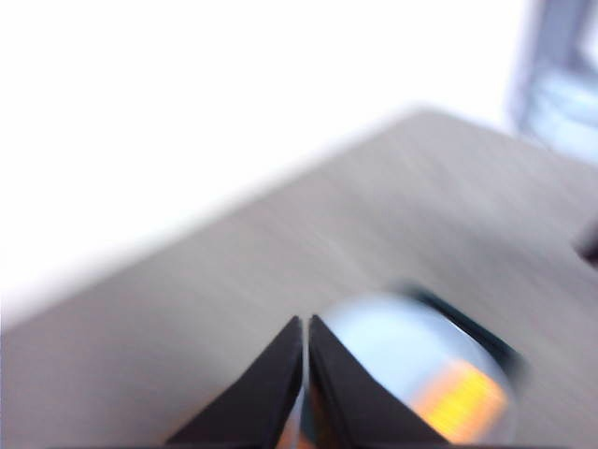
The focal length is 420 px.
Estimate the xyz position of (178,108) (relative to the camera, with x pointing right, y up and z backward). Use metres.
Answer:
(-0.191, 0.175, -0.641)

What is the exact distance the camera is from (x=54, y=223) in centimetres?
59.3

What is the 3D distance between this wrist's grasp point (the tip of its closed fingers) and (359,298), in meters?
0.496

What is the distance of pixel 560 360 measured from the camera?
0.522 meters

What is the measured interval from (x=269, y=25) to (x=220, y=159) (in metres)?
0.231

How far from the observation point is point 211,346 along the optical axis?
552 mm

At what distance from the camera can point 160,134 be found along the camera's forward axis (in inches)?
25.19

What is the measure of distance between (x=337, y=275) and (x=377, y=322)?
0.102 metres

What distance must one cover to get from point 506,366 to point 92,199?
23.50 inches

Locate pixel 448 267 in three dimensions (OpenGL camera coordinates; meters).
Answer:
(0.216, -0.065, -0.646)

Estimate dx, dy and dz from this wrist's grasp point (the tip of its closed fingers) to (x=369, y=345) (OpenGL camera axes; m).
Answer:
(0.080, -0.125, -0.420)

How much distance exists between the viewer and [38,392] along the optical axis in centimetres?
50.8

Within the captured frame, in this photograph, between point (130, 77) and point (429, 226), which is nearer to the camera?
point (130, 77)

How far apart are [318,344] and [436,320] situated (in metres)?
0.508

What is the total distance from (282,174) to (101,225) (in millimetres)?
346

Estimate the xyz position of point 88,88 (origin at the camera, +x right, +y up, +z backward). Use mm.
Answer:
(-276, 173, -541)

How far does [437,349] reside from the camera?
536 mm

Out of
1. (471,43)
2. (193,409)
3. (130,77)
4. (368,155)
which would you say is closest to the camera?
(193,409)

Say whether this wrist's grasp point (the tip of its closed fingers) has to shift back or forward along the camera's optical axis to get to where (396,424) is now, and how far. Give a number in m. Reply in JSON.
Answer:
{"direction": "back", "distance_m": 0.053}

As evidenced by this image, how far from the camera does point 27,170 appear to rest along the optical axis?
21.23 inches

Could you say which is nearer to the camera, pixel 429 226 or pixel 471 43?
pixel 429 226

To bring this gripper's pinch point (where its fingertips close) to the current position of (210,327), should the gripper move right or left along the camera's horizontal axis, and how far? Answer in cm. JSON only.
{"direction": "left", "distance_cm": 13.0}

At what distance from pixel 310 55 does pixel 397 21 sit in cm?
24.6

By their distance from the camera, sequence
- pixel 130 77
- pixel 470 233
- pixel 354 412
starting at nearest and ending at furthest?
pixel 354 412 → pixel 130 77 → pixel 470 233

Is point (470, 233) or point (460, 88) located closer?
point (470, 233)

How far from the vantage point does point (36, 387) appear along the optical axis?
0.512 metres

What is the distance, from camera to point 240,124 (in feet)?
2.407
